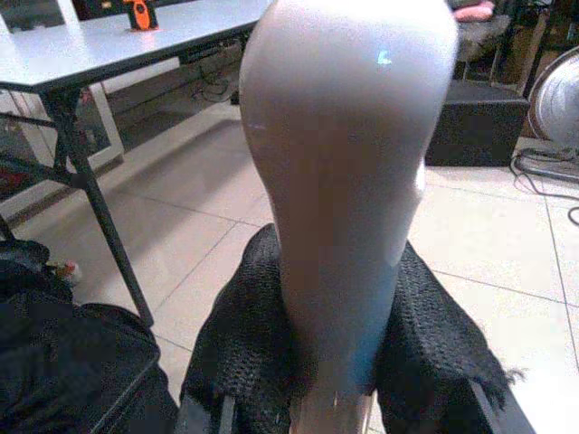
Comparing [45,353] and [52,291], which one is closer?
[45,353]

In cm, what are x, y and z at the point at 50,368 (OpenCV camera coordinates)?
(-41.8, 25.9, 63.2)

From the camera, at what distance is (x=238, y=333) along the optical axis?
5.9cm

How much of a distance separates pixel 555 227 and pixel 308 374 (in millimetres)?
1456

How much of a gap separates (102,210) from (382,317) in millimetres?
844

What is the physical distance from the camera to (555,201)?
4.428 feet

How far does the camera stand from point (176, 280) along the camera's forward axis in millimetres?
1111

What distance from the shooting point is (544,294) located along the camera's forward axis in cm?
100.5

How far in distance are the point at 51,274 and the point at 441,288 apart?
1.170 metres

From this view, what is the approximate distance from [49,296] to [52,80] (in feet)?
1.634

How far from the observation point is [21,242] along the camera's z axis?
101.5 cm

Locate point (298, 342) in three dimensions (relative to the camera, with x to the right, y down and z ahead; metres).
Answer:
(0.001, 0.021, 0.062)

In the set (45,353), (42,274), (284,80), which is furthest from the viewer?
(42,274)

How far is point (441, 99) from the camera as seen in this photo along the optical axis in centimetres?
6.5

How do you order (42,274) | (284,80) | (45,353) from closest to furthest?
(284,80) < (45,353) < (42,274)

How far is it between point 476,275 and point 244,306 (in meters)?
1.154

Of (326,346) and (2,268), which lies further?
(2,268)

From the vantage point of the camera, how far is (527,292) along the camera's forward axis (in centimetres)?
101.3

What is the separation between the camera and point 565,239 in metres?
1.182

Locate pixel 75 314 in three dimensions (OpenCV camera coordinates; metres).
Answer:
(-0.451, 0.200, 0.762)

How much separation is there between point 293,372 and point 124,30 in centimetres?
118.6

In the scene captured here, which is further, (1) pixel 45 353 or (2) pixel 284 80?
(1) pixel 45 353

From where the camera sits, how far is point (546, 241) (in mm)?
1174
